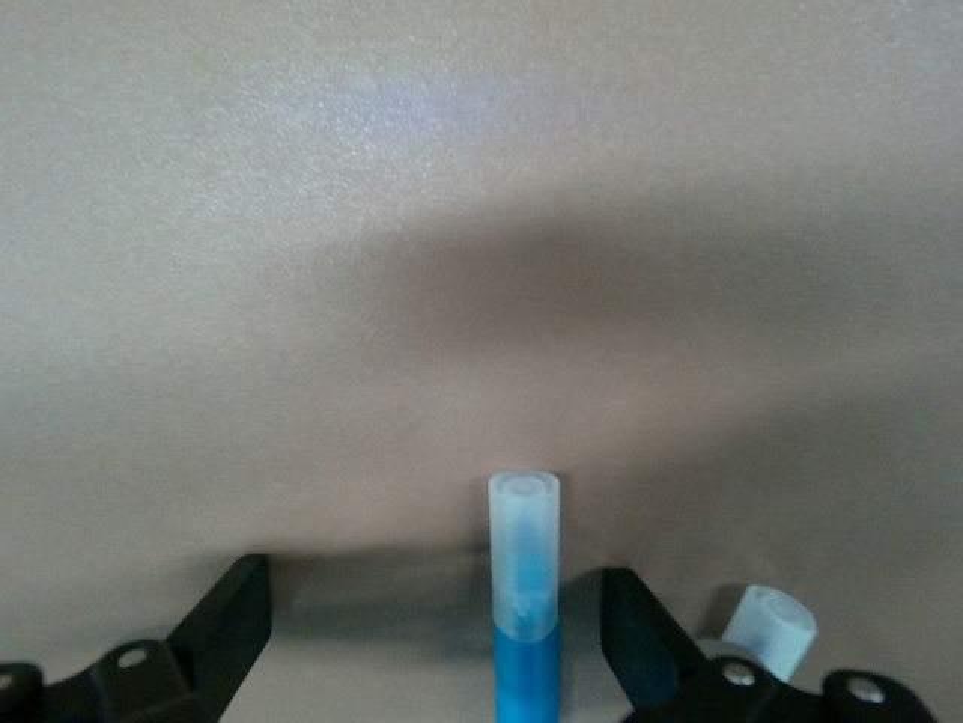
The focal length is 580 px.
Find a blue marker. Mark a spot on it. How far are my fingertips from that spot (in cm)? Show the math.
Where the fingertips would meet: at (447, 576), depth ≈ 16.4 cm
Blue marker: at (522, 497), depth ≈ 12.8 cm
Forward = object depth - fingertip depth = 12.8 - 16.4 = -3.6 cm
Right of the fingertips ≈ 1.9 cm
Down from the fingertips ≈ -3.0 cm
Total distance = √(forward² + right² + down²) = √((-3.6)² + 1.9² + (-3.0)²) = 5.1 cm
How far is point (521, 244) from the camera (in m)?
0.121
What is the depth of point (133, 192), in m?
0.123
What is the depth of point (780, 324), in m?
0.122
